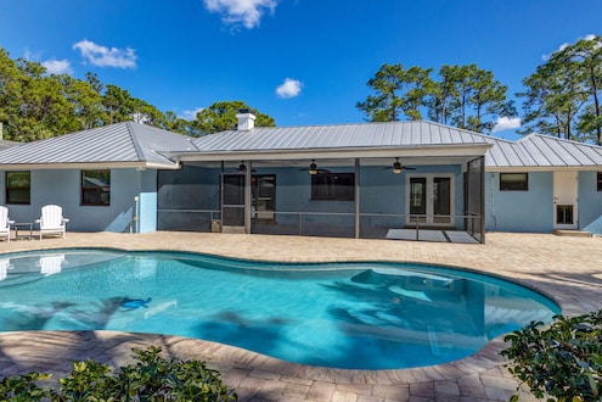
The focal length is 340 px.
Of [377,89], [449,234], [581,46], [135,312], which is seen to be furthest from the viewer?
[377,89]

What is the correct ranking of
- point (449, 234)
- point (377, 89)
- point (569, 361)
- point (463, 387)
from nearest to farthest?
point (569, 361)
point (463, 387)
point (449, 234)
point (377, 89)

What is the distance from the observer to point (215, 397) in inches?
57.7

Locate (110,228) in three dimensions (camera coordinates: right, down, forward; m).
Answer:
(-6.62, 0.93, 11.86)

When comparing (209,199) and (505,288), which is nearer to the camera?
(505,288)

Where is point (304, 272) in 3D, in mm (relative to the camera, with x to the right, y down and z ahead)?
(91, 1578, 7551)

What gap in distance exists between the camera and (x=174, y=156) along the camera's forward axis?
39.6 feet

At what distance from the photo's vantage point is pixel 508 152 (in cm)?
1202

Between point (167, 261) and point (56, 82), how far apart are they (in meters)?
30.3

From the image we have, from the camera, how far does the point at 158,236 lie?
11067 millimetres

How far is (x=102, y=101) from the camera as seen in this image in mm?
32076

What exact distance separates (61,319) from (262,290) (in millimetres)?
3246

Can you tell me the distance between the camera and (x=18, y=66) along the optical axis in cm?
2985

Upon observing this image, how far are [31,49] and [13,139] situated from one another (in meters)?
9.03

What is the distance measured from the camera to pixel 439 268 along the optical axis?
7.11m

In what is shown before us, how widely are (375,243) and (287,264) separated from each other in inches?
129

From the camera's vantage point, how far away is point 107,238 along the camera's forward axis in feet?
34.9

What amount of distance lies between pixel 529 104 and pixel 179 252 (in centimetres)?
3156

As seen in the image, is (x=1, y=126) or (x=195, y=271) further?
(x=1, y=126)

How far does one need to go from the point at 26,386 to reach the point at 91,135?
1485 cm

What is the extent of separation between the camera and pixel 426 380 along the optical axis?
2.94 meters

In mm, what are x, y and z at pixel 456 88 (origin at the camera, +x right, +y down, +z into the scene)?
(13780, -9974, 28986)

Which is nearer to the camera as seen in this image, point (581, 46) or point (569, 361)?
point (569, 361)
